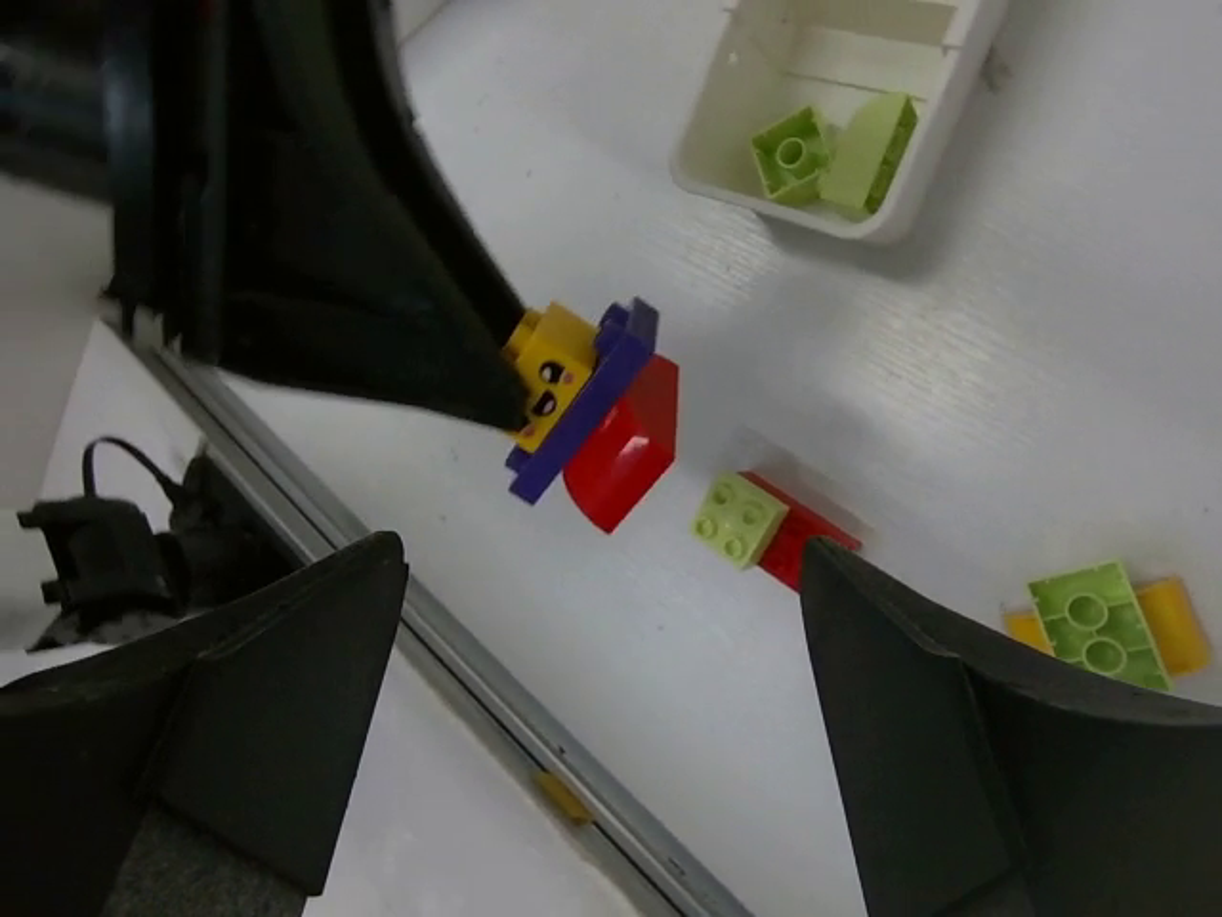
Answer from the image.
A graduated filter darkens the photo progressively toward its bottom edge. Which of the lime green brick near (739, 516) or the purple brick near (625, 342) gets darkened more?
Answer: the lime green brick
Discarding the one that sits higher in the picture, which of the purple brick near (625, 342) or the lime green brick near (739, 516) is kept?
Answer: the lime green brick
